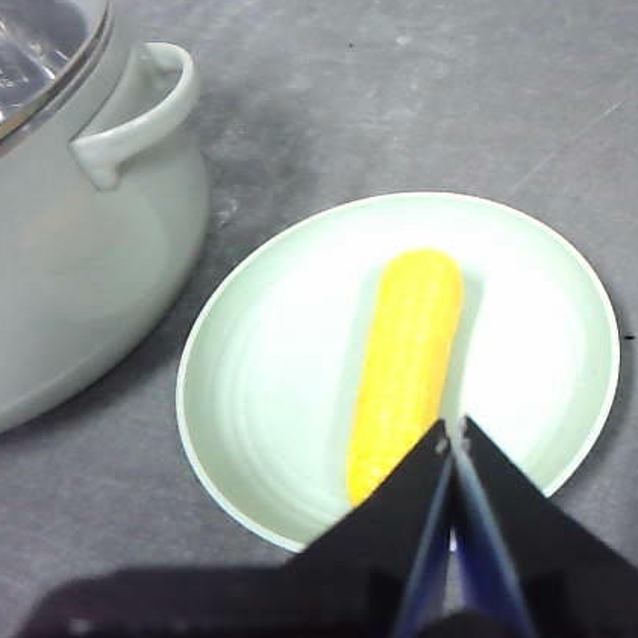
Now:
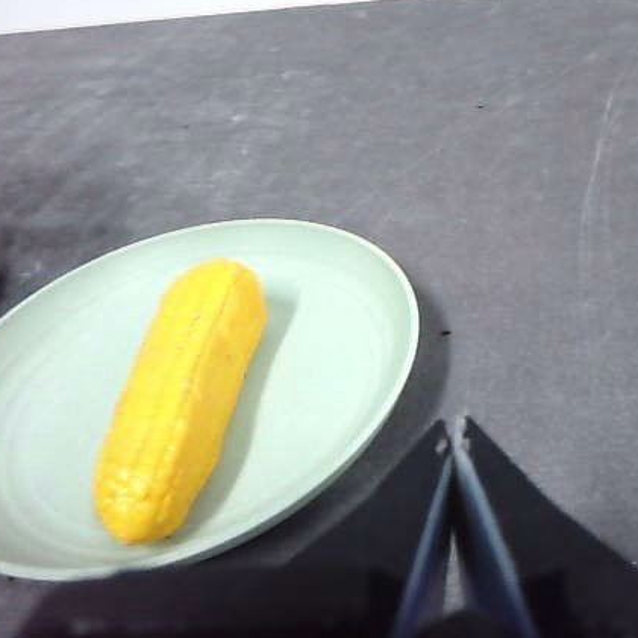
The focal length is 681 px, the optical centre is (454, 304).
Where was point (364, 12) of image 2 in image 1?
out of view
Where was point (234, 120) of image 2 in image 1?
[399, 42]
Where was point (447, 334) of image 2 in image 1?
[630, 339]
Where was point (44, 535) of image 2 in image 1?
[292, 496]
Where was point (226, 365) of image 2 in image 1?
[440, 361]
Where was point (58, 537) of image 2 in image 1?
[304, 499]
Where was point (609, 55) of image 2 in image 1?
out of view
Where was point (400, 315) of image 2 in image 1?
[594, 321]
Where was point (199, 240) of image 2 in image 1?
[393, 208]
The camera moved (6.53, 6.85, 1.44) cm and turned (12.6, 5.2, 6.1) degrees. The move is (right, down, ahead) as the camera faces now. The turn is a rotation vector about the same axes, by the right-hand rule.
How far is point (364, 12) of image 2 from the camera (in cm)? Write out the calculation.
In image 1: out of view, so can't triangulate
Depth by eye: about 70.7 cm
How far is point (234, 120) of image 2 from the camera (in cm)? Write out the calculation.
In image 1: (399, 42)
Lens distortion: small
With the camera's turn undone = (399, 42) rotated by (-12.6, -5.2, -6.1) degrees = (322, 211)
Shift in y = 211 - 120 = 91 px
Pixels from centre = 211 - 304 = -93 px
Depth = (focal length * move down - pixels from centre * move ahead) / shift = (681 * 6.85 - (-93) * 1.44) / 91 = (4664.85 - (-133.92)) / 91 = 4798.77 / 91 = 52.7 cm
